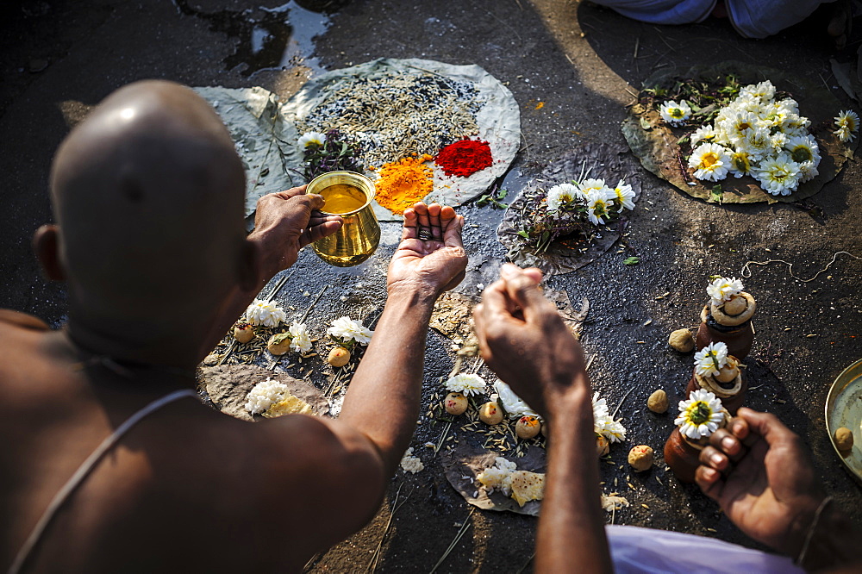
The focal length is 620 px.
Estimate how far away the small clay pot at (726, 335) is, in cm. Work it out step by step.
Opposite edges: (698, 327), (753, 341)
True size: about 25.5 cm
Size in the image = sqrt((753 - 698)^2 + (341 - 327)^2) = 57 px
Distance = focal length * true size / size in the image = 620 * 25.5 / 57 = 277.4 cm
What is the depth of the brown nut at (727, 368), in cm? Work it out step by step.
Opposite edges: (736, 359), (718, 383)
True size: about 12.1 cm
Size in the image = sqrt((736 - 718)^2 + (383 - 359)^2) = 30 px
Distance = focal length * true size / size in the image = 620 * 12.1 / 30 = 250.1 cm
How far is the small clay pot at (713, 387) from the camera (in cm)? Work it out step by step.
Opposite edges: (685, 392), (746, 392)
True size: about 25.7 cm
Size in the image = 746 - 685 = 61 px
Distance = focal length * true size / size in the image = 620 * 25.7 / 61 = 261.2 cm
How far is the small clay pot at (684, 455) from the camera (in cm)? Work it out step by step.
Opposite edges: (678, 427), (678, 479)
True size: about 21.8 cm
Size in the image = 479 - 427 = 52 px
Distance = focal length * true size / size in the image = 620 * 21.8 / 52 = 259.9 cm
